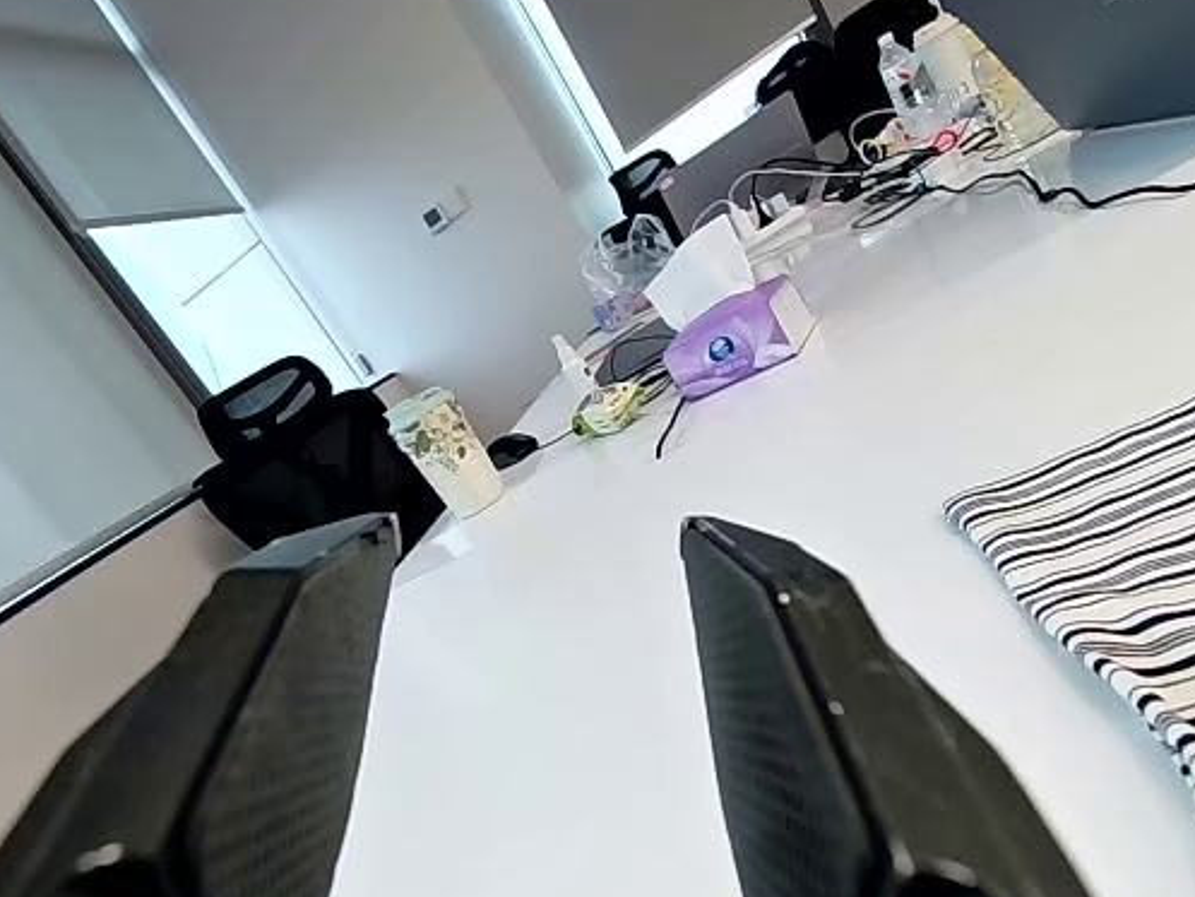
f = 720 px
Would a person carrying the tissue box at x=756, y=330 over to the white cup at x=429, y=426 have to move it toward the right or the left side of the photo?
(A) right (B) left
=> B
Fingers open to 0.031 meters. Is the white cup at x=429, y=426 narrow enough for them?
(A) Yes (B) No
=> B
Is a gripper opening of 0.034 meters too small to fit around the tissue box at x=756, y=330?
(A) No (B) Yes
=> B
